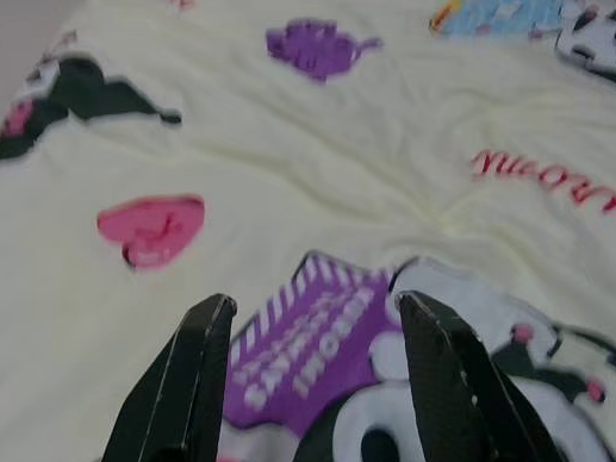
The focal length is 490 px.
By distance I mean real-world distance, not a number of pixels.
Euclidean pixel <204, 7>–pixel <456, 257>: 45cm
pixel <380, 231> vs pixel <378, 32> closest: pixel <380, 231>
farther object (pixel <335, 218> | pixel <562, 349>): pixel <335, 218>
pixel <204, 7> z distance from camera: 57cm
distance camera to pixel <398, 216>: 31cm
pixel <456, 257> depth: 28cm
Euclidean pixel <335, 218>–pixel <380, 231>: 3cm
